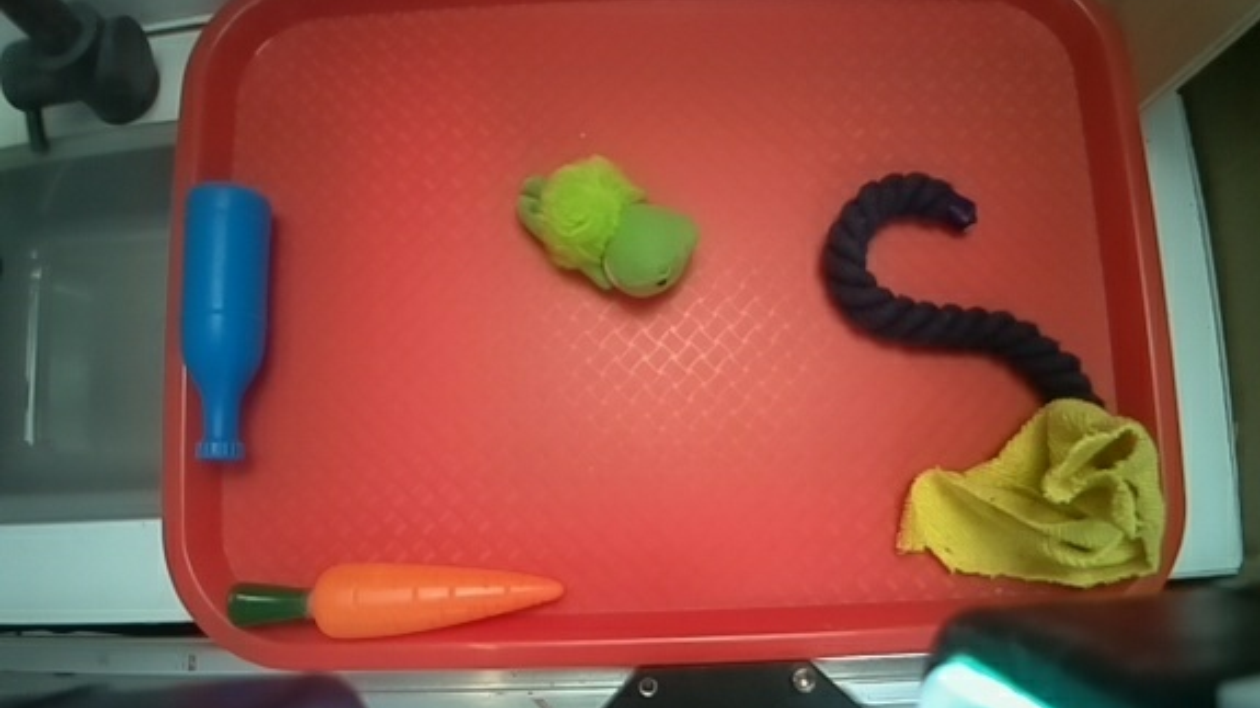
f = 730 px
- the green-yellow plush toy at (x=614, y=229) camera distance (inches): 11
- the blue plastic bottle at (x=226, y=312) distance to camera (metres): 0.28
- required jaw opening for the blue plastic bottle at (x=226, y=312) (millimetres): 32
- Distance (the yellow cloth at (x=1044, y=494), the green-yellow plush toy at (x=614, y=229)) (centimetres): 20
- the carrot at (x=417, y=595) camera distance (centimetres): 28
